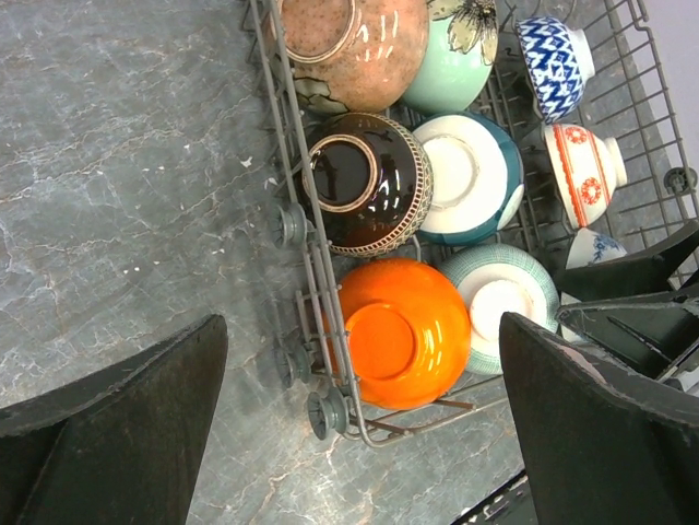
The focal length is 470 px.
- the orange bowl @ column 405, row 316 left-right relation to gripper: Right
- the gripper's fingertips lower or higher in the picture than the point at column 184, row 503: Higher
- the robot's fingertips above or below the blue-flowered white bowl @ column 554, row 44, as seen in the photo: Below
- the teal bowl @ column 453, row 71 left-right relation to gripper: Right
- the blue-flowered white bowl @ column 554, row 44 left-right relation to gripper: Right
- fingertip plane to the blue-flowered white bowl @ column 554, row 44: 36.1 centimetres
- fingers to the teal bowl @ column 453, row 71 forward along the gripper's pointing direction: 26.3 centimetres
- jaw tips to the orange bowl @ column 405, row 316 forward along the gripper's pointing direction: 9.3 centimetres
